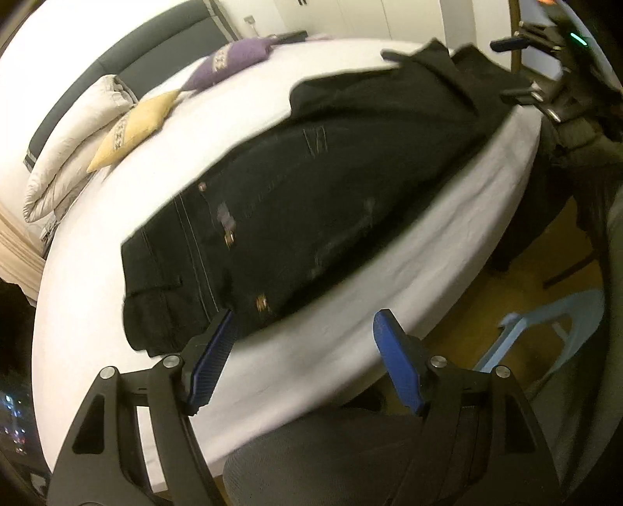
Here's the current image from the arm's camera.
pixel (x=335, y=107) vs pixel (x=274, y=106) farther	pixel (x=274, y=106)
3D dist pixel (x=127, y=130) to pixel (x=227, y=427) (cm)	108.5
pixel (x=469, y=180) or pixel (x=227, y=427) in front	pixel (x=227, y=427)
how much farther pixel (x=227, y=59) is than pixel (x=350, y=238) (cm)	56.7
